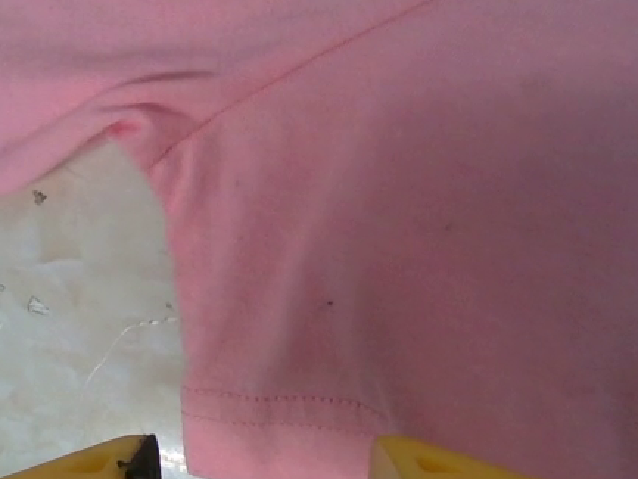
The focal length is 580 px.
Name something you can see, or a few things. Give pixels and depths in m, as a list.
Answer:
- stitched sleeve hem (289, 407): 0.141 m

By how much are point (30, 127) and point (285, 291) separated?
9.0cm

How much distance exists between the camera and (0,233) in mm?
163

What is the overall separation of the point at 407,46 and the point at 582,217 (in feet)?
0.176

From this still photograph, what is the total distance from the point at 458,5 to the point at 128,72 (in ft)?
0.280

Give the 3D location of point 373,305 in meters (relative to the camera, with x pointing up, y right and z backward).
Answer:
(-0.015, 0.012, -0.137)

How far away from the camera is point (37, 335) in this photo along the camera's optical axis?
0.159 m

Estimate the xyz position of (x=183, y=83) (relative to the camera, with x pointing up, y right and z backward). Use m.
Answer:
(0.041, -0.036, -0.149)

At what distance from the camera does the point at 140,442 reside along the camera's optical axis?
3.28 inches

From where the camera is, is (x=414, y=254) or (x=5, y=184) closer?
(x=414, y=254)

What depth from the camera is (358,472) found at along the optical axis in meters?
0.136

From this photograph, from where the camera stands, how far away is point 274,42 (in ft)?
0.471

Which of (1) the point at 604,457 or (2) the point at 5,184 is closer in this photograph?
(1) the point at 604,457

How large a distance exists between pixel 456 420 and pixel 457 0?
0.308 ft

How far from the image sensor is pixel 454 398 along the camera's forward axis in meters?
0.132

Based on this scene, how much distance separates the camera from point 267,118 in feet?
0.471

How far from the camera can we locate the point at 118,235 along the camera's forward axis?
0.153m
